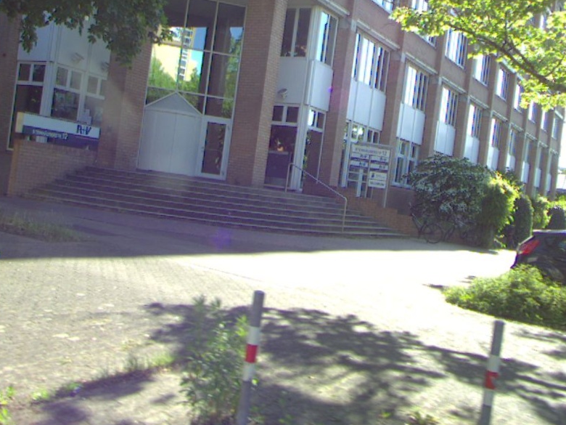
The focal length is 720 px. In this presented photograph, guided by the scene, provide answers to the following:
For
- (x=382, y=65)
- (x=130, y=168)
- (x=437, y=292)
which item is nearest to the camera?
(x=437, y=292)

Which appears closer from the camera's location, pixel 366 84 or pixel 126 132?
pixel 126 132

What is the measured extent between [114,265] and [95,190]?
980 centimetres

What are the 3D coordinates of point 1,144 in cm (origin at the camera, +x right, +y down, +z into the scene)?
(-963, -222, 2403)

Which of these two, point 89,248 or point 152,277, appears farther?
point 89,248

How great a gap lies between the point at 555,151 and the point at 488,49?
59.1 meters

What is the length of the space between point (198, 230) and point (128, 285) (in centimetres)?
820

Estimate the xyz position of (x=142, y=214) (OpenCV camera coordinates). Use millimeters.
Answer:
(-3474, 39, 17585)

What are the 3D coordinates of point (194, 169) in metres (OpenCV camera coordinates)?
(-3.31, -1.56, 26.55)

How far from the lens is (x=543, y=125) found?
63.7m

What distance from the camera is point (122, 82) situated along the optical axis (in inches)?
832

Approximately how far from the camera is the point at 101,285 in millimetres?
7758

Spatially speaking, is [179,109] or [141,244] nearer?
[141,244]

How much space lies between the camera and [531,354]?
318 inches

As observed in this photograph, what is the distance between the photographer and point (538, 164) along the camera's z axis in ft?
210

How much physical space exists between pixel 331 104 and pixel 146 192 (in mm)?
10565

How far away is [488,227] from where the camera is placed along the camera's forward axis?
29.9 metres

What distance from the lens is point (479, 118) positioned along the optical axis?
45.7 metres

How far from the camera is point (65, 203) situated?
58.4ft

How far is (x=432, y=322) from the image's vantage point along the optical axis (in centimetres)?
901

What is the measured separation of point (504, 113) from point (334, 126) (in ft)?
88.4

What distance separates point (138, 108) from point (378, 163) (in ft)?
29.0

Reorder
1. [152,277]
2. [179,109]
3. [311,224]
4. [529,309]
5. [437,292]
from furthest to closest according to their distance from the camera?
[179,109] → [311,224] → [437,292] → [529,309] → [152,277]
